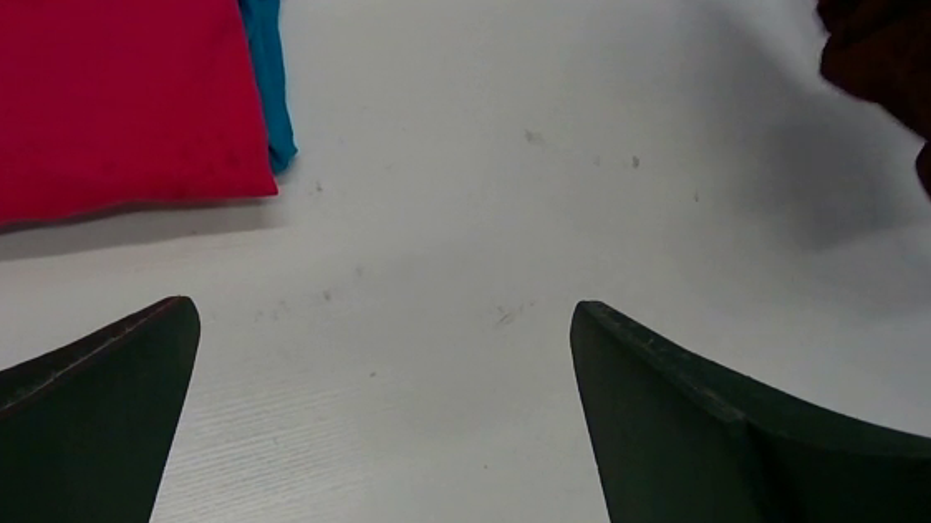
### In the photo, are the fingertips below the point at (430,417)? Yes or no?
no

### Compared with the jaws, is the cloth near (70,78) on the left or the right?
left

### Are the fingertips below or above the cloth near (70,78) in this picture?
below

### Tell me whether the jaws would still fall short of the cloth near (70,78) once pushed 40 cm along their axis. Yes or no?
no

